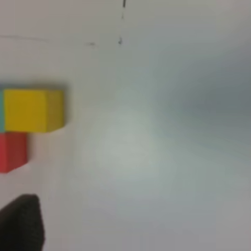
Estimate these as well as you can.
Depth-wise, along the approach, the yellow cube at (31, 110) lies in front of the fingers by 17.3 cm.
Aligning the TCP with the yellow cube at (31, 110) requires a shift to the left.
